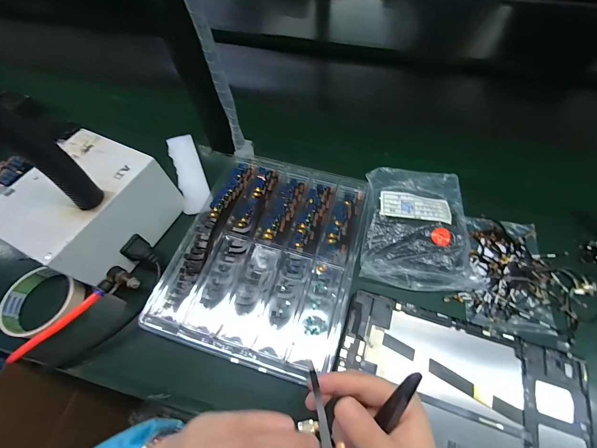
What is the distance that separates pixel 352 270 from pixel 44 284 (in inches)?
16.35

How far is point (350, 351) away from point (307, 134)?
0.974 meters

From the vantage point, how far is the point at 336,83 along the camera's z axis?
103.8 cm

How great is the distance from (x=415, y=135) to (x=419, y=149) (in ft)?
0.197

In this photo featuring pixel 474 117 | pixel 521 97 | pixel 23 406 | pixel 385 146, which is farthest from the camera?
pixel 385 146

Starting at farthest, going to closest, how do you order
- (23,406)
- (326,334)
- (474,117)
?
1. (474,117)
2. (23,406)
3. (326,334)

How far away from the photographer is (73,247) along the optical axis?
30.1 cm

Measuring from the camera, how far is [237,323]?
1.067ft

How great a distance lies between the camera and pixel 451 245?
1.175 feet

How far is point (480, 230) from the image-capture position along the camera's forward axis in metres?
0.379

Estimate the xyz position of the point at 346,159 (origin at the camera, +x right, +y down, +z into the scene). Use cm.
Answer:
(20.7, -27.7, 119.4)

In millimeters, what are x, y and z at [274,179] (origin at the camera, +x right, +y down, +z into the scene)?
(-36, -67, 422)

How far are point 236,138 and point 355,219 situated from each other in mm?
220

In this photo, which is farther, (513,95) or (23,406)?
(513,95)

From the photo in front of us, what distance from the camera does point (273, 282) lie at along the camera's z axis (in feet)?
1.125

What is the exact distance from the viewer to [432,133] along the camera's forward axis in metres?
1.082

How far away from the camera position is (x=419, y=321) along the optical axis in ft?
1.974

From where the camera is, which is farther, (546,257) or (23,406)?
(23,406)

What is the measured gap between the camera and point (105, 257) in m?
0.339

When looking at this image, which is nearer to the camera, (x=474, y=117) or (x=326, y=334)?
(x=326, y=334)

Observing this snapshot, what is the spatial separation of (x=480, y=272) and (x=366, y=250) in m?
0.146

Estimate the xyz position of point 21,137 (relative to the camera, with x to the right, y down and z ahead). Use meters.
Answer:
(-0.217, -0.068, 0.227)

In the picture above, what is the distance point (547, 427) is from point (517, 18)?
3.491 feet
